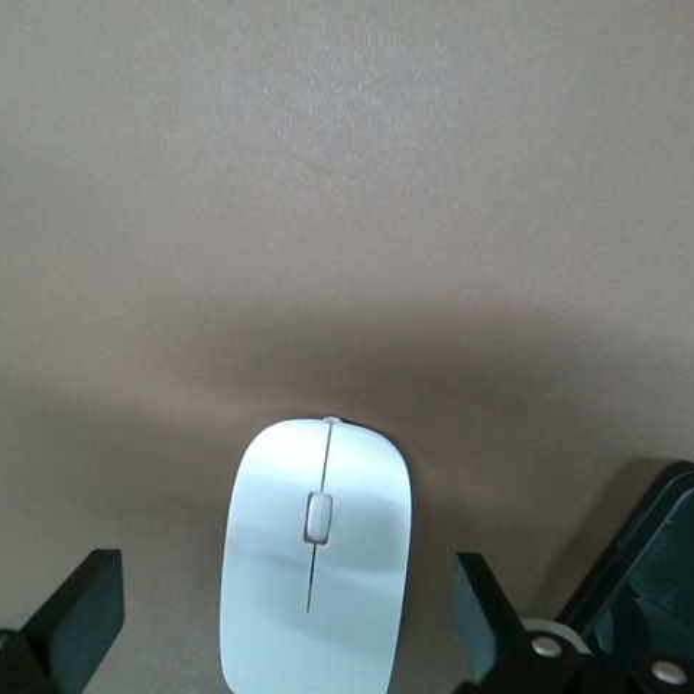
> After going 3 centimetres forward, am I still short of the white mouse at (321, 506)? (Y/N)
N
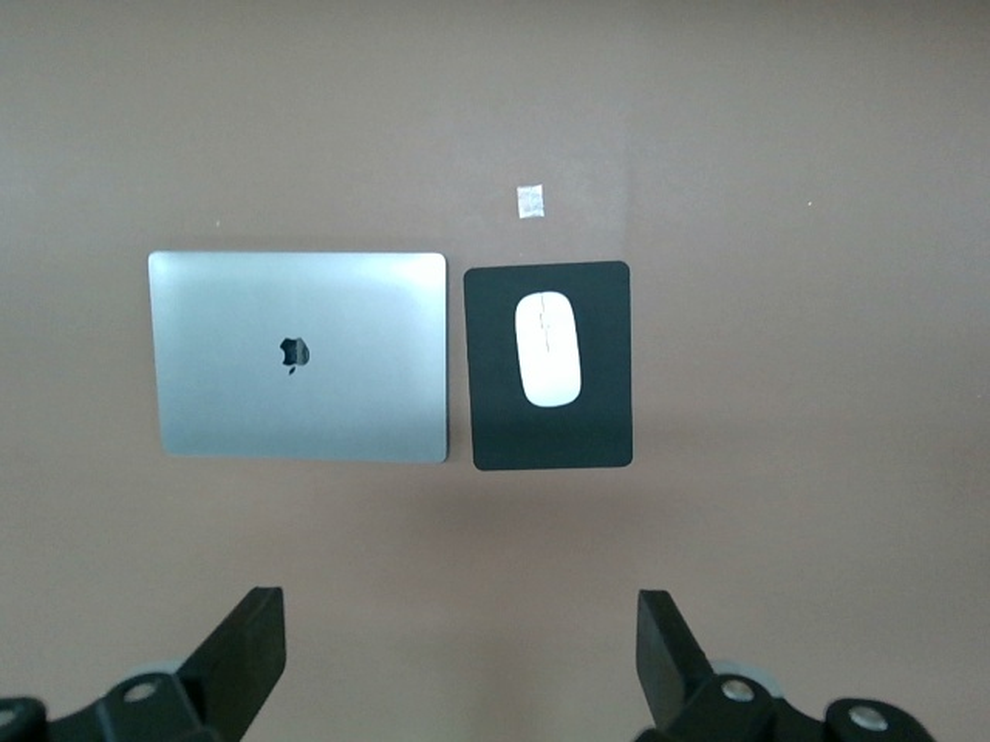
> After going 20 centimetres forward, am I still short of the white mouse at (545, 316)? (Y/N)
Y
